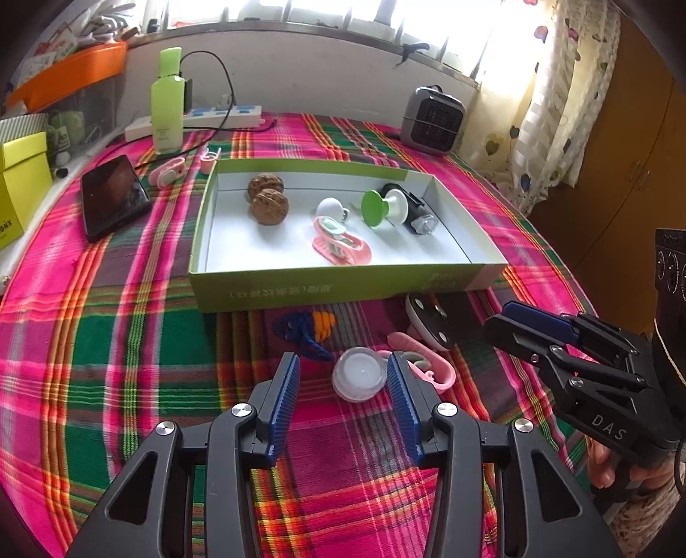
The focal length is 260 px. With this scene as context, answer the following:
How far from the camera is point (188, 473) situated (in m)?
0.06

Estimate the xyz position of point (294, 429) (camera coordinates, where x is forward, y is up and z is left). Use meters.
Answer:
(0.121, -0.070, 0.025)

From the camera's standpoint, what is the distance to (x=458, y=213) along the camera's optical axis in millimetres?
252

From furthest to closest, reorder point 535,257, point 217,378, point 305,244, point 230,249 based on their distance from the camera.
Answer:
point 535,257, point 305,244, point 230,249, point 217,378

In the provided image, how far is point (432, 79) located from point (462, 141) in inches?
9.04

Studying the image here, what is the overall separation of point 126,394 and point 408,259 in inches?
9.09

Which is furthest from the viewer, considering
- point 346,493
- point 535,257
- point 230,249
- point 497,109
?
point 497,109

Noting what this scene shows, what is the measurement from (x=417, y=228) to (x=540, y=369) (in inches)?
6.68

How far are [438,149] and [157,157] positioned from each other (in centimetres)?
49.1

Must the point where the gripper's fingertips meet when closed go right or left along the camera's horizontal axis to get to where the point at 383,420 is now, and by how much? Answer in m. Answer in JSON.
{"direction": "right", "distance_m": 0.023}

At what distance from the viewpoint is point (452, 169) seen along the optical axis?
1.451ft

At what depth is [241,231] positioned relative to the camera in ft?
0.65

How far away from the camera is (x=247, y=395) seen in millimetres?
126

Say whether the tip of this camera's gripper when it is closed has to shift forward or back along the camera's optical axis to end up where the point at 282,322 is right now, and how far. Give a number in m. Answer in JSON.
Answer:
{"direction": "forward", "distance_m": 0.028}

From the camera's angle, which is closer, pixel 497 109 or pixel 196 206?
pixel 196 206

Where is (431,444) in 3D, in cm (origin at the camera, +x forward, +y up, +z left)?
(6.6, -4.6, -2.6)

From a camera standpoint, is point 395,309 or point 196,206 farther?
point 196,206

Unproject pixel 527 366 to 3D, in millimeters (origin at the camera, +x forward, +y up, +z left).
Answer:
(179, -63, -157)

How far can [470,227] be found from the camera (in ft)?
0.79

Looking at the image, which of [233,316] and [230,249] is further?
[230,249]

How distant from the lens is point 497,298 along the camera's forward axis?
222 millimetres

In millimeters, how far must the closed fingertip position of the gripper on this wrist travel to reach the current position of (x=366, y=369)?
14

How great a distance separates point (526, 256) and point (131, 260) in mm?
441

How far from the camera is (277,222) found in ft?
0.68

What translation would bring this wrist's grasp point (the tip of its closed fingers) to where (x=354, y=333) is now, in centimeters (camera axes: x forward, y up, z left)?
(3.5, 0.8, -0.7)

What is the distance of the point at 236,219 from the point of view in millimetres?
205

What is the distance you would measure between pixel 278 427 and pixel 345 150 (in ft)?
1.25
